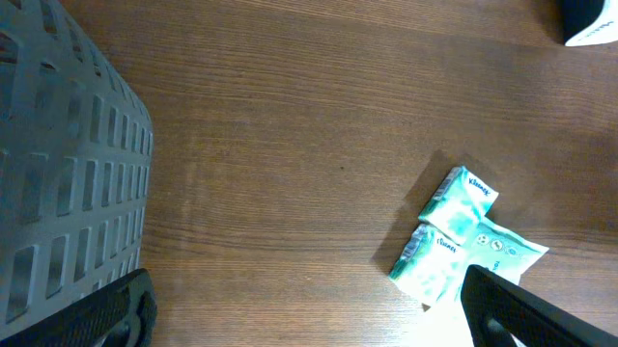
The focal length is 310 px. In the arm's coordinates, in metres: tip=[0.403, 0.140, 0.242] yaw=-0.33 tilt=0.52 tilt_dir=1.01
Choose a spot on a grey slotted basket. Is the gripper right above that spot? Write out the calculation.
Grey slotted basket: at (75, 125)
Going straight down, the gripper lands at: (278, 215)
Error right in the picture ≈ -0.104 m
Error up in the picture ≈ 0.059 m
Picture right, in the arm's axes = (cos(yaw), sin(yaw)) = (cos(-0.33), sin(-0.33)) = (0.946, -0.324)
Picture up, in the arm's axes = (-sin(yaw), cos(yaw)) = (0.324, 0.946)
Move = error right * picture right + error up * picture up = -0.104 * (0.946, -0.324) + 0.059 * (0.324, 0.946) = (-0.079, 0.090) m
New position = tip + move = (0.403, 0.140) + (-0.079, 0.090) = (0.324, 0.230) m
Length of the move = sqrt((-0.079)^2 + 0.090^2) = 0.120 m
Lined up (within 0.02 m)? 0.120 >= 0.02, so no
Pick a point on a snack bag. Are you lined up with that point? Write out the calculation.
Snack bag: at (458, 206)
Going straight down, the gripper lands at: (278, 215)
Error right in the picture ≈ 0.195 m
Error up in the picture ≈ 0.013 m
Picture right, in the arm's axes = (cos(yaw), sin(yaw)) = (cos(-0.33), sin(-0.33)) = (0.946, -0.324)
Picture up, in the arm's axes = (-sin(yaw), cos(yaw)) = (0.324, 0.946)
Move = error right * picture right + error up * picture up = 0.195 * (0.946, -0.324) + 0.013 * (0.324, 0.946) = (0.189, -0.051) m
New position = tip + move = (0.403, 0.140) + (0.189, -0.051) = (0.592, 0.089) m
Length of the move = sqrt(0.189^2 + (-0.051)^2) = 0.196 m
Lined up (within 0.02 m)? 0.196 >= 0.02, so no
